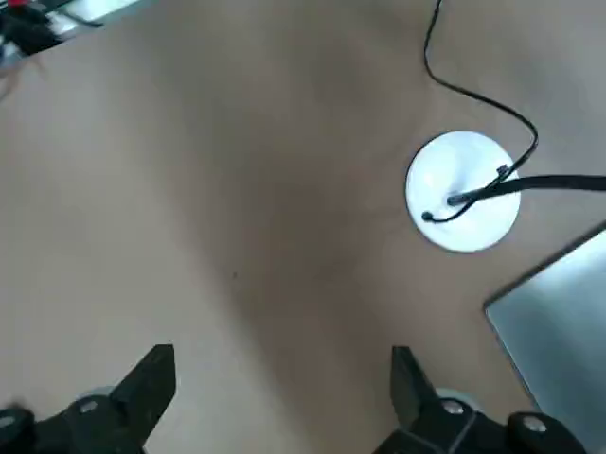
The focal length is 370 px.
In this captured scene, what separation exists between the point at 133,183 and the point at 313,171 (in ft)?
0.629

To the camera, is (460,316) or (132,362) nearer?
(132,362)

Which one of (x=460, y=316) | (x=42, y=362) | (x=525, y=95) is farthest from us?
(x=525, y=95)

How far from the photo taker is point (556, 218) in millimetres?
447

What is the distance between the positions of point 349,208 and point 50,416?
372mm

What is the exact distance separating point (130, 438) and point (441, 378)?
40.9cm

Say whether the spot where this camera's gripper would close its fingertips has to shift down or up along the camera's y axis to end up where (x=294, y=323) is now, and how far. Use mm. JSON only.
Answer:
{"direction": "down", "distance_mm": 49}

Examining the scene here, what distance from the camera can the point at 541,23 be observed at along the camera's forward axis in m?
0.458

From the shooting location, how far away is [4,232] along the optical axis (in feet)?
1.195

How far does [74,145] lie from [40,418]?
27.6 cm

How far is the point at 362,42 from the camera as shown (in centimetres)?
42.5

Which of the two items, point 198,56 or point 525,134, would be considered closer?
point 198,56

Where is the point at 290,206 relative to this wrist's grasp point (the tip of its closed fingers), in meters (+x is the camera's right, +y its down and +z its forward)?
(-0.008, -0.079, 0.248)

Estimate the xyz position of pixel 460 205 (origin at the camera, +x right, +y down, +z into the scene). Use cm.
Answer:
(17.9, -3.1, 42.1)

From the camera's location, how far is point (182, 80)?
395 mm

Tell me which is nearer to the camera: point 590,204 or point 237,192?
point 237,192

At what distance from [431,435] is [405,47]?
17.67 inches

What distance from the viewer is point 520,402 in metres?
0.427

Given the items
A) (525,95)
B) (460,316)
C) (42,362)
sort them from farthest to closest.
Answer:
(525,95) > (460,316) > (42,362)

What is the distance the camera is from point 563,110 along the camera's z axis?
1.496ft

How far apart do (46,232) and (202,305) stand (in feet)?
0.567

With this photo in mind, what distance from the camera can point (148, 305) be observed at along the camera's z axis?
1.243 feet

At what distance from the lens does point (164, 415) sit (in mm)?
376

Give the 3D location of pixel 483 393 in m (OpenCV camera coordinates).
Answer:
(0.207, 0.187, 0.421)

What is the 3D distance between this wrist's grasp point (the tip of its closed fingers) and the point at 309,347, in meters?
0.255

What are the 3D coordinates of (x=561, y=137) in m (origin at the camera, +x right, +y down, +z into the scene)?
(0.321, -0.118, 0.454)

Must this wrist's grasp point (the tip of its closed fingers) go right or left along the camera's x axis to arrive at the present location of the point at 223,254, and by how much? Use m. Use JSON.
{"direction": "left", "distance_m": 0.078}
